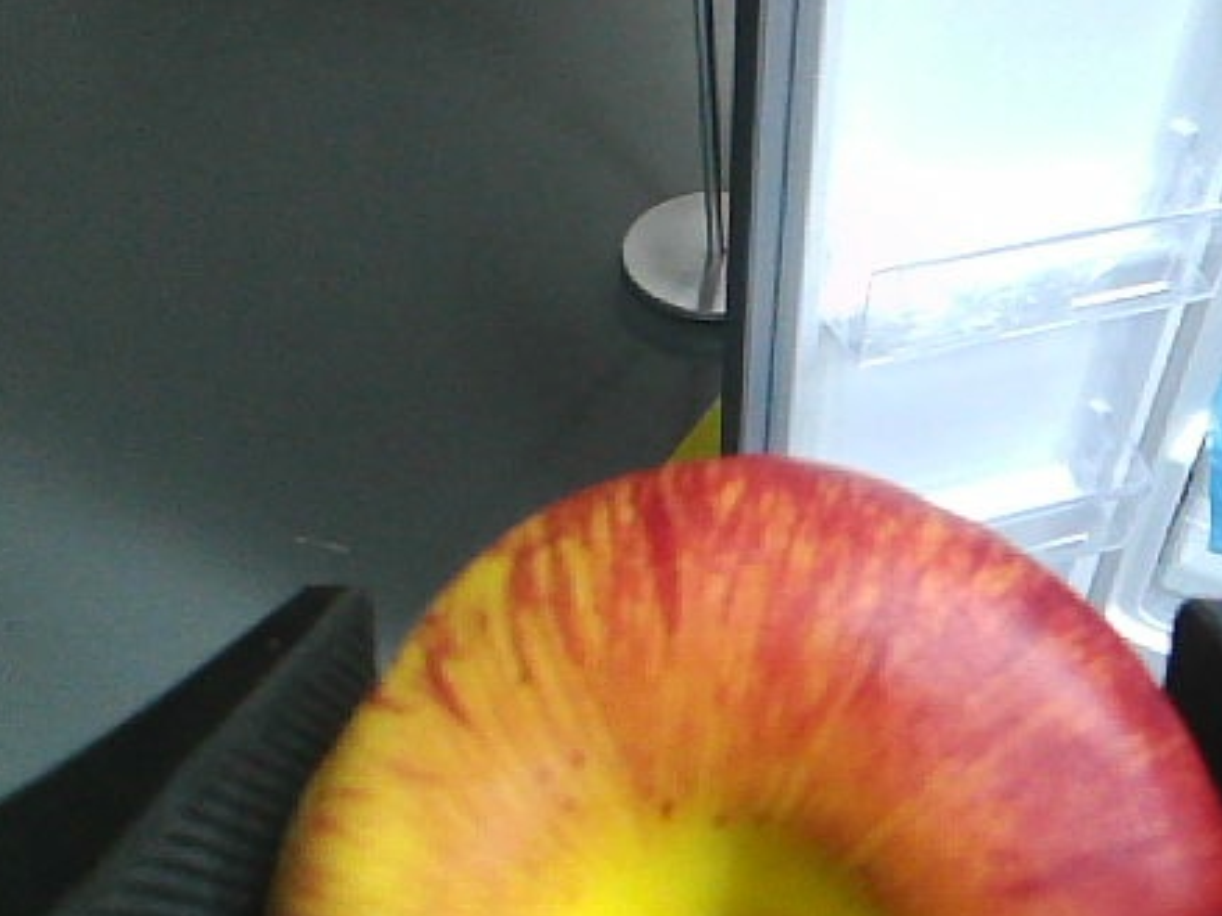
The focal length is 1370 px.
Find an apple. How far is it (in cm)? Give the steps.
Location: (755, 761)
Edges: (329, 758), (1198, 758)
Size in the image = 1198 - 329 = 869 px
Physical size ~ 5.8 cm
Depth = focal length * physical size / size in the image = 1370 * 5.8 / 869 = 9.1 cm
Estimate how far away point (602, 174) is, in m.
2.15
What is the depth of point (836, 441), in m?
1.00
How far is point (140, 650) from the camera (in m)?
1.49
